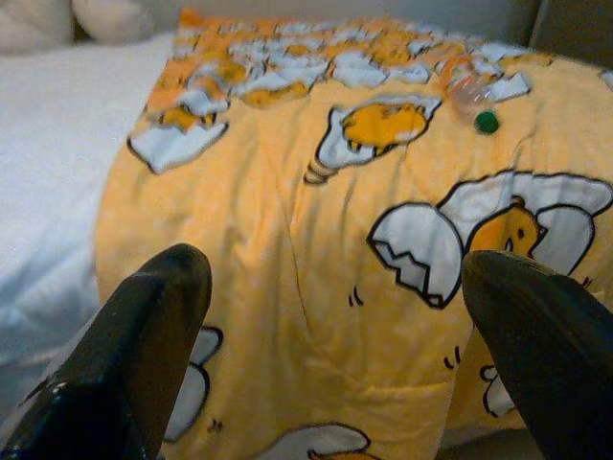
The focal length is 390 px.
Input: Which lies at the greater depth: the green cap @ [486, 123] or the point at [269, 38]? Tell me briefly.
Output: The point at [269, 38] is farther.
Input: Does the gap between the lens and the point at [249, 100] exceed 100 cm? True or false?
Output: false
Input: the depth at the point at [161, 313], in cm? No need to be exact. Tell me briefly.
Output: It's roughly 7 cm from the lens.
Input: which one is more distant the point at [363, 341] or the point at [530, 404]
Tell me briefly.
Output: Looks like the point at [363, 341].
